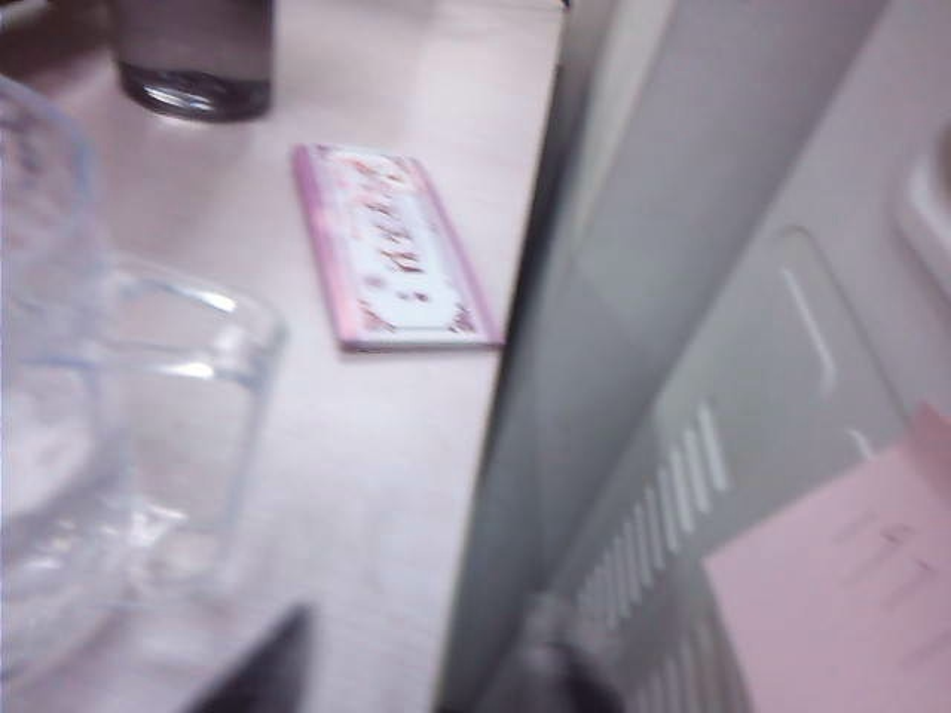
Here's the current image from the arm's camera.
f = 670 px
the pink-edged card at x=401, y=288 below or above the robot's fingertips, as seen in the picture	above
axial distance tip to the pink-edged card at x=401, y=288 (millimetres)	170
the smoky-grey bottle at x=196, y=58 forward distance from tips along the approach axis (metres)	0.263
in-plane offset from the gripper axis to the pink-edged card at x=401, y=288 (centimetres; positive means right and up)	[-2.5, -2.1]
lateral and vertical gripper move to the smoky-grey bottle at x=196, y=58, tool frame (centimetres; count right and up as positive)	[-12.3, 5.0]
